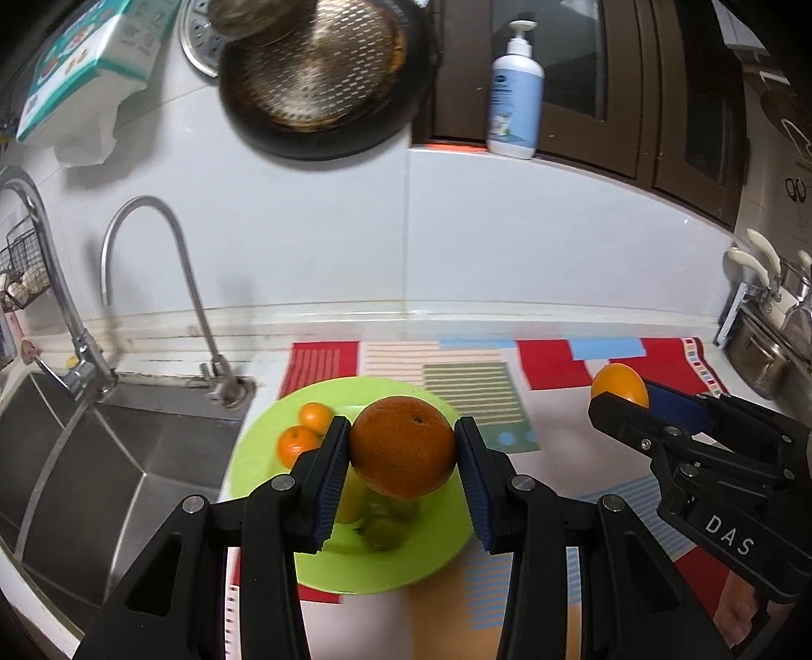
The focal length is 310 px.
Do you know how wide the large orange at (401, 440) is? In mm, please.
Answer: 38
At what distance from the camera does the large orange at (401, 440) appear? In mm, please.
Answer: 101
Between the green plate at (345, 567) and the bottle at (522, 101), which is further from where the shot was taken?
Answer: bottle
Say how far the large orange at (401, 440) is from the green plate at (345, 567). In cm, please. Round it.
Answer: 15
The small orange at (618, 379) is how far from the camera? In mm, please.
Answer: 127
